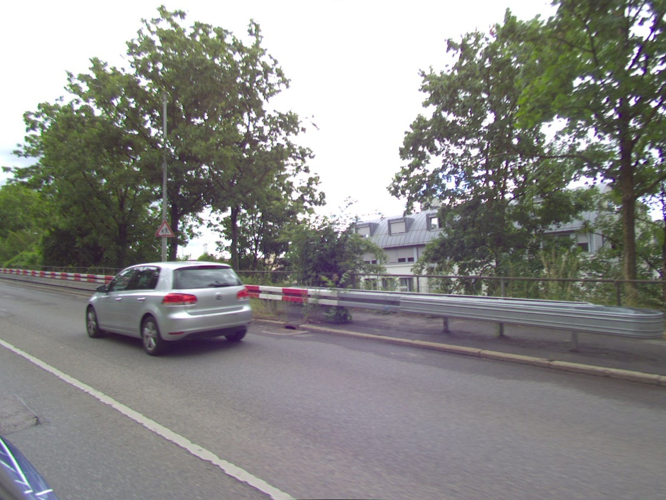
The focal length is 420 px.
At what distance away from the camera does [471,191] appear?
65.2 ft

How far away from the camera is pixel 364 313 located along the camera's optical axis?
34.2 feet

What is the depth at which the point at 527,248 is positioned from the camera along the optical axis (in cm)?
2035

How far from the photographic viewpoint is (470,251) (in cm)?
1803

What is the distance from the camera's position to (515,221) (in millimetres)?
20878

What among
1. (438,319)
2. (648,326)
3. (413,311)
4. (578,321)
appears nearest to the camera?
(648,326)

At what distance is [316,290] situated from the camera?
9466mm

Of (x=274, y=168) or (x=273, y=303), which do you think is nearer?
(x=273, y=303)

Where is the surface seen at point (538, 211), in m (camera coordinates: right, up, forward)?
(9.25, 1.69, 18.50)

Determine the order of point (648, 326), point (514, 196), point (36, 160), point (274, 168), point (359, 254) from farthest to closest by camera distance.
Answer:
point (36, 160) > point (514, 196) > point (274, 168) > point (359, 254) > point (648, 326)

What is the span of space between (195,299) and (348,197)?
6715 mm

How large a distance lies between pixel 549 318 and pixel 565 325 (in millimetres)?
223

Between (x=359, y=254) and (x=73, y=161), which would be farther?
(x=73, y=161)

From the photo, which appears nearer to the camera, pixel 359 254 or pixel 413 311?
pixel 413 311

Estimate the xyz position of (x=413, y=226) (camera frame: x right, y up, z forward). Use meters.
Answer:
(8.67, 2.48, 44.74)

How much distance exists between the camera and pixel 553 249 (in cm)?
1864

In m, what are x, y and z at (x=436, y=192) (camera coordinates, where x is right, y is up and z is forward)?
(5.13, 2.78, 20.42)

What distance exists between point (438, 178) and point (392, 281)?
8221 millimetres

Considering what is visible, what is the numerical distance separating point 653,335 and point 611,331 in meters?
0.44

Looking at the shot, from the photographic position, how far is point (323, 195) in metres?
28.4

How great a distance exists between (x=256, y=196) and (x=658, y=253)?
52.9 feet

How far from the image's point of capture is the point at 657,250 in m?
15.1

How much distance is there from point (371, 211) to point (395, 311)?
12.4 feet
